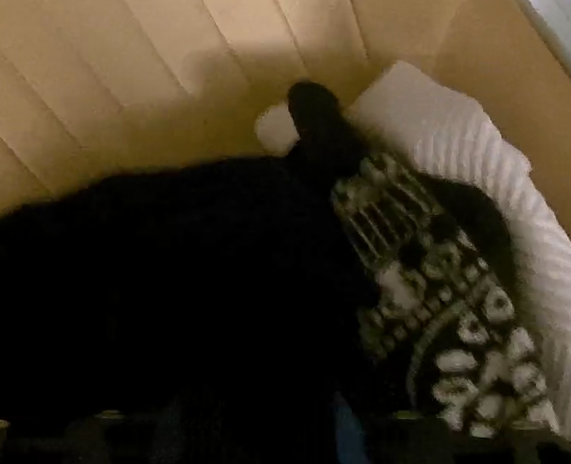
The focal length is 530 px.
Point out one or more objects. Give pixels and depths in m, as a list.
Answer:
- tan chair (154, 1): 0.262 m

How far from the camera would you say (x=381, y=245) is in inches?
7.78

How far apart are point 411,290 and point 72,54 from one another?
231 mm

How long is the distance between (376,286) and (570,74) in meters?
0.116

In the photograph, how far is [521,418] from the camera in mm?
154

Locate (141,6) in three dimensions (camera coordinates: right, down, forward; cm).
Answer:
(-7.6, -12.2, 26.3)

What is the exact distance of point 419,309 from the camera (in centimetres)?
18.2

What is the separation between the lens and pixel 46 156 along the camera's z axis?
0.333 m

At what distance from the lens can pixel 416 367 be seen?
177 mm

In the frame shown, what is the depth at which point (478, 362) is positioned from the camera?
16.8cm

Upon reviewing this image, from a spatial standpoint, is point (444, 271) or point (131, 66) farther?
point (131, 66)

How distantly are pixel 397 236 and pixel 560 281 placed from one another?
0.063 m

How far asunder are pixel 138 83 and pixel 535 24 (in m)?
0.217

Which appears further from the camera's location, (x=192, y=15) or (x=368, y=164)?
(x=192, y=15)

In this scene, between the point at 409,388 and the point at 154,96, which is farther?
the point at 154,96

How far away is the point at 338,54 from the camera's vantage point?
0.270 metres

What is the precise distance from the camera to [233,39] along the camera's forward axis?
27.7 cm

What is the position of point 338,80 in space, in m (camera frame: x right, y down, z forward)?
(0.029, -0.082, 0.284)
